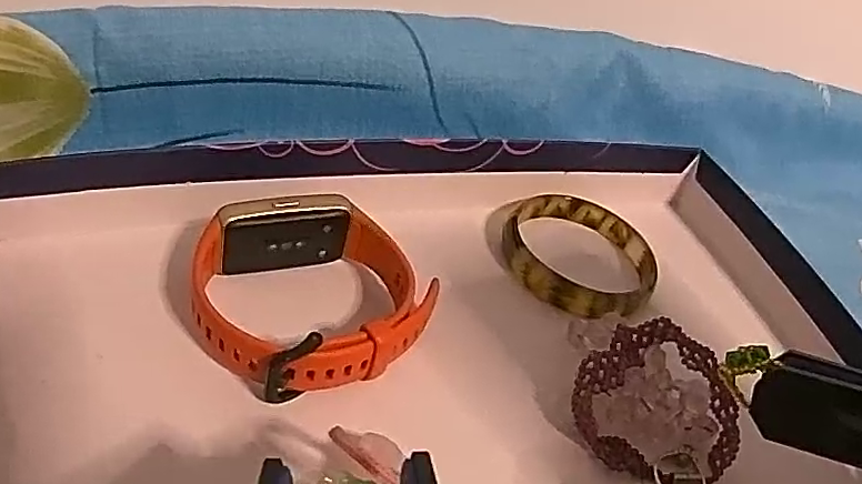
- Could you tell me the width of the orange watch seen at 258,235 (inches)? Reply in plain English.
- Measured across, the orange watch seen at 258,235 comes to 2.7 inches.
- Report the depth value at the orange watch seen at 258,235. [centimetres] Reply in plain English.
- Seen from the camera, the orange watch seen at 258,235 lies at a depth of 20.6 centimetres.
